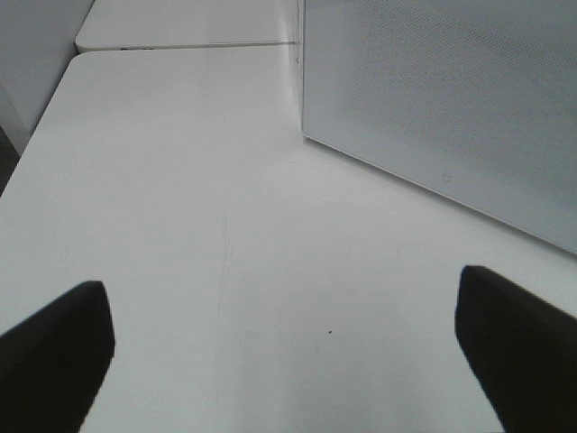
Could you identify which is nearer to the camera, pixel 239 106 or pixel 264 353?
pixel 264 353

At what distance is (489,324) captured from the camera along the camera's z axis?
0.105m

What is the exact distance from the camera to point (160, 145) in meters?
0.543

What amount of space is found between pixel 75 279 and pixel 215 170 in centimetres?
18.2

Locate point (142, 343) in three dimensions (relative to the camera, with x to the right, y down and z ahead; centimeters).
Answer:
(-12.1, 12.3, 37.6)

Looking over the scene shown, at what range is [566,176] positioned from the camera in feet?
1.179

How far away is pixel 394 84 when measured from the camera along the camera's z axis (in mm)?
385

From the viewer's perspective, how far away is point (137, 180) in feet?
1.654

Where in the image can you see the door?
[442,90]

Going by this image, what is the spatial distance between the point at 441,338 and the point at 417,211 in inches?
5.39

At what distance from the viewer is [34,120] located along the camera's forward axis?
581 mm

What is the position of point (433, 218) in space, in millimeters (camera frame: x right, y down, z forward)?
(150, 22, 456)

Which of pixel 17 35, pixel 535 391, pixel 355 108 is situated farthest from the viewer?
pixel 17 35

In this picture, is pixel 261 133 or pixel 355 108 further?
pixel 261 133

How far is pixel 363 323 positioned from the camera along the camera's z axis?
0.383 metres

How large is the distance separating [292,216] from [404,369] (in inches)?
7.11

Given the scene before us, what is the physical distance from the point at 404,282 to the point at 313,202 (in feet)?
0.416

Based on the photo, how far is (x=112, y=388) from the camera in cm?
35.1
